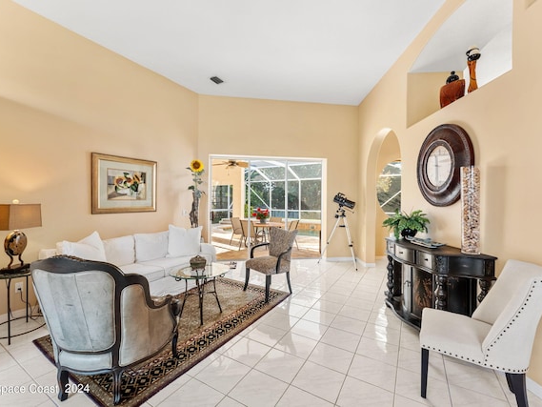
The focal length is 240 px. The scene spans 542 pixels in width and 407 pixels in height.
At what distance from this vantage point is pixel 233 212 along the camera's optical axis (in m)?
6.13

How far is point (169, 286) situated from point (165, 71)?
153 inches

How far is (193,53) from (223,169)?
263 centimetres

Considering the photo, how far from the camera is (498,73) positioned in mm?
3811

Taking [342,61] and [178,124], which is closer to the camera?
[342,61]

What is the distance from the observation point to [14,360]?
80.3 inches

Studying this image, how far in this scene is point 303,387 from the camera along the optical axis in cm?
188

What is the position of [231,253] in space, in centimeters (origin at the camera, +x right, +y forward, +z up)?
(-103, 605, -128)

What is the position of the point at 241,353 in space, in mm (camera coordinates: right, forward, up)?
(-295, 2276, -1450)

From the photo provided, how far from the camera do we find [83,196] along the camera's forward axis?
11.1ft

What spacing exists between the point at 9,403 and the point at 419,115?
217 inches

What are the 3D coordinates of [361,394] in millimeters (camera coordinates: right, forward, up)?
(680, 1829, -1448)

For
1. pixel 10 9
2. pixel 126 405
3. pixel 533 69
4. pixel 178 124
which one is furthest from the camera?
pixel 178 124

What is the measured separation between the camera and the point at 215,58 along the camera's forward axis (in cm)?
395

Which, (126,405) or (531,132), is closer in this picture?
(126,405)

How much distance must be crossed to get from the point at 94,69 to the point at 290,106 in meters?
3.82

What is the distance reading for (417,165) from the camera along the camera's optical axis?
346 centimetres

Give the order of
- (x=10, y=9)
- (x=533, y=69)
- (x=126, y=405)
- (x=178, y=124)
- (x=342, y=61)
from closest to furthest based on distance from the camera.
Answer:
(x=126, y=405), (x=533, y=69), (x=10, y=9), (x=342, y=61), (x=178, y=124)

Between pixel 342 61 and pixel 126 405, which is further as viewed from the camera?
pixel 342 61

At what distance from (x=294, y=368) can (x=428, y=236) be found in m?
2.51

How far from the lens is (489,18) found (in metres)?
2.95

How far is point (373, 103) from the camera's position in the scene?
16.5 ft

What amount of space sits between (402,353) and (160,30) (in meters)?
4.92
